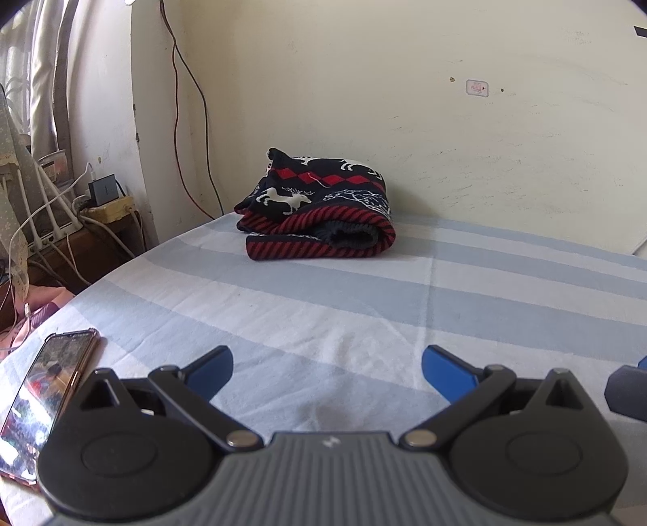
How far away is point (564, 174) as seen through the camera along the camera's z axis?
0.369 metres

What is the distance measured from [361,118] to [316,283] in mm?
343

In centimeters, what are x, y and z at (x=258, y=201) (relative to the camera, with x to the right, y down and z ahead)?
(-9.0, -9.2, 36.5)

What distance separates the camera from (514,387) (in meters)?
0.081

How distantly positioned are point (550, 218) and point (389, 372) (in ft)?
1.454

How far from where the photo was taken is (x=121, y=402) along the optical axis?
0.064 m

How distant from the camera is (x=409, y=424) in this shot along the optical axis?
15.1 cm

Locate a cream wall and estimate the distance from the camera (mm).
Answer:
[445, 121], 421 mm

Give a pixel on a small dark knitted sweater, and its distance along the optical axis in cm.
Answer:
(319, 211), 33.9 cm

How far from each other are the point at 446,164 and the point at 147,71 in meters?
0.647

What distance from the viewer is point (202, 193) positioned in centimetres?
70.5

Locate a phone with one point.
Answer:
(44, 400)

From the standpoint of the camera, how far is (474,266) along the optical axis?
12.36 inches

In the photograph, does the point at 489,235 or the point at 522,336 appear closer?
the point at 522,336

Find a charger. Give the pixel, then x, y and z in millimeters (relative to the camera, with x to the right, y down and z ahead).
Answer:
[101, 189], at (-507, -187, 506)

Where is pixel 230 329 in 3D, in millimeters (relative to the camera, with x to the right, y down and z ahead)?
(-82, 45, 237)

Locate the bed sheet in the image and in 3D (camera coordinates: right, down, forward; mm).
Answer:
(364, 299), at (31, 23, 268)

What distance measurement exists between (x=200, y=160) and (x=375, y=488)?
771 mm

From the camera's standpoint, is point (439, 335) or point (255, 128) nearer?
point (439, 335)

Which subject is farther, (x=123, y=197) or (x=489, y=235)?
(x=123, y=197)

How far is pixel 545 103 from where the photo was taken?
0.328m

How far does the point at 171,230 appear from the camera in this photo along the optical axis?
0.653 m
